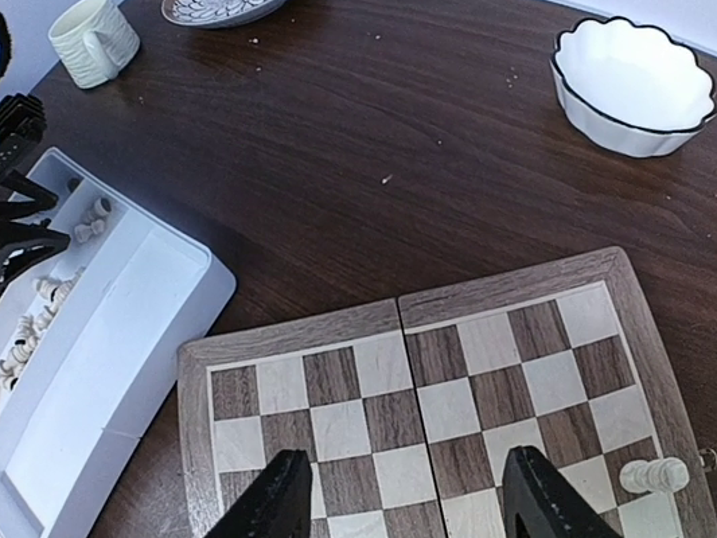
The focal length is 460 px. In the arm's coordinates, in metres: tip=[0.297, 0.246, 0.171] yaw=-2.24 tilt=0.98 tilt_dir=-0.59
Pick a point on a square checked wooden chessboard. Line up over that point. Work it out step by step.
Square checked wooden chessboard: at (408, 414)
Where the gripper would land: (439, 480)
Error right in the image ≈ -0.014 m
Error up in the image ≈ 0.036 m
Image right, in the arm's axes = (cos(yaw), sin(yaw)) = (cos(-2.24), sin(-2.24)) = (-0.620, -0.784)
Image up, in the arm's axes = (-sin(yaw), cos(yaw)) = (0.784, -0.620)
Move = error right * image right + error up * image up = -0.014 * (-0.620, -0.784) + 0.036 * (0.784, -0.620) = (0.037, -0.011) m
Target = tip + move = (0.297, 0.246) + (0.037, -0.011) = (0.334, 0.235) m
Length of the move = sqrt(0.037^2 + (-0.011)^2) = 0.039 m
Lined up before moving (within 0.02 m)? 0.039 >= 0.02, so no
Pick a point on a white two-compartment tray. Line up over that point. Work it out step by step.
White two-compartment tray: at (154, 289)
Where the gripper would land: (439, 480)
Error right in the image ≈ -0.206 m
Error up in the image ≈ 0.123 m
Image right, in the arm's axes = (cos(yaw), sin(yaw)) = (cos(-2.24), sin(-2.24)) = (-0.620, -0.784)
Image up, in the arm's axes = (-sin(yaw), cos(yaw)) = (0.784, -0.620)
Move = error right * image right + error up * image up = -0.206 * (-0.620, -0.784) + 0.123 * (0.784, -0.620) = (0.224, 0.085) m
Target = tip + move = (0.297, 0.246) + (0.224, 0.085) = (0.521, 0.331) m
Length of the move = sqrt(0.224^2 + 0.085^2) = 0.240 m
Lined up before moving (within 0.02 m)? 0.240 >= 0.02, so no
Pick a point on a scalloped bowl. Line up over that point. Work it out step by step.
Scalloped bowl: at (634, 90)
Where the gripper would land: (439, 480)
Error right in the image ≈ 0.184 m
Error up in the image ≈ 0.282 m
Image right, in the arm's axes = (cos(yaw), sin(yaw)) = (cos(-2.24), sin(-2.24)) = (-0.620, -0.784)
Image up, in the arm's axes = (-sin(yaw), cos(yaw)) = (0.784, -0.620)
Move = error right * image right + error up * image up = 0.184 * (-0.620, -0.784) + 0.282 * (0.784, -0.620) = (0.107, -0.319) m
Target = tip + move = (0.297, 0.246) + (0.107, -0.319) = (0.404, -0.073) m
Length of the move = sqrt(0.107^2 + (-0.319)^2) = 0.336 m
Lined up before moving (within 0.02 m)? 0.336 >= 0.02, so no
